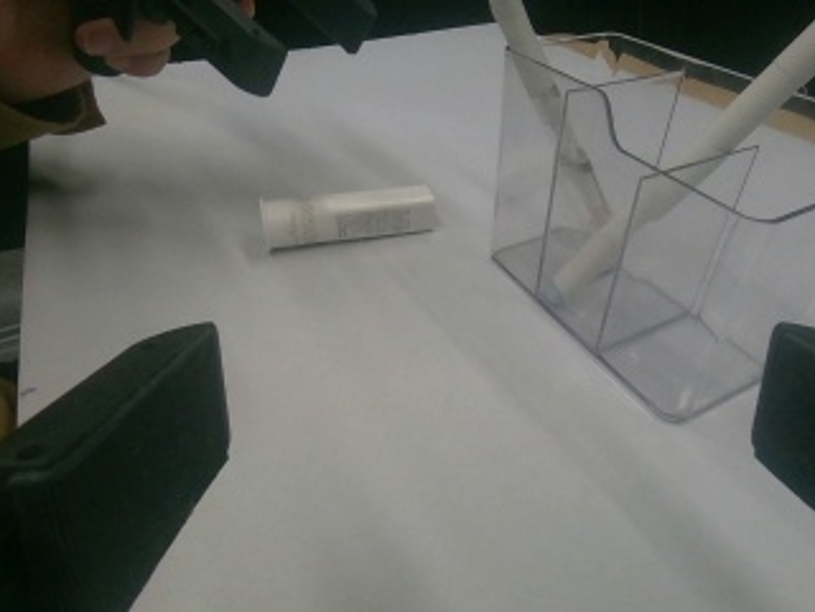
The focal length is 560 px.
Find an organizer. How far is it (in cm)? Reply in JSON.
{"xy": [716, 263], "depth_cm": 16.2}
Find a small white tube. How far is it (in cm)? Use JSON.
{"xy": [357, 215], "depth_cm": 28.3}
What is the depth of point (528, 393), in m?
0.213
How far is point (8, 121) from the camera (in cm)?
28.2
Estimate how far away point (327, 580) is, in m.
0.157
